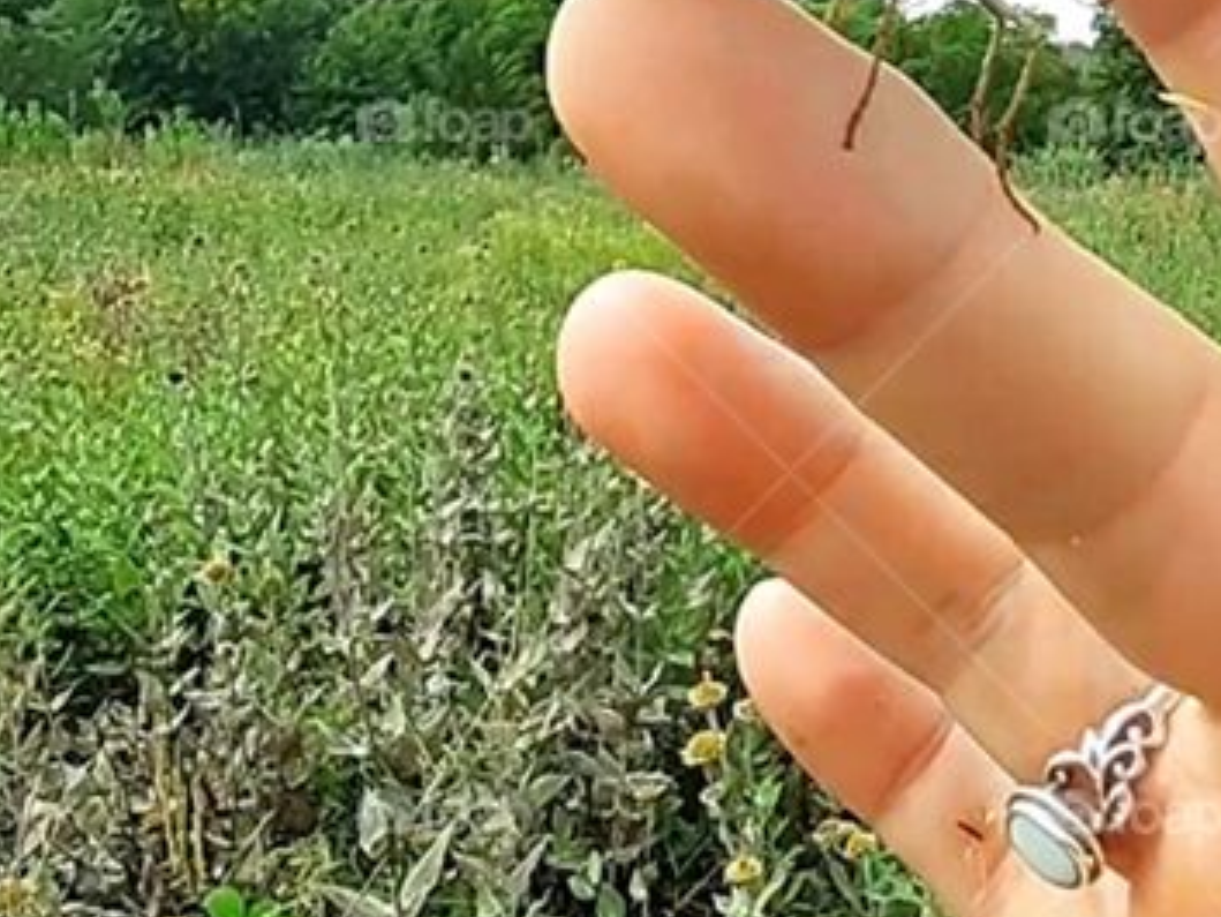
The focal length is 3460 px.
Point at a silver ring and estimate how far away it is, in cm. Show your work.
Position in the image: (1087, 790)
Edge pixels: (1029, 870), (1170, 686)
Size in the image = sqrt((1170 - 1029)**2 + (870 - 686)**2) = 232 px
True size ~ 1.9 cm
Depth = focal length * true size / size in the image = 3460 * 1.9 / 232 = 28.3 cm
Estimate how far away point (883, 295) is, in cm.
23.9
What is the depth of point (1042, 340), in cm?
24.2
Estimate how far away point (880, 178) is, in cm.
23.8
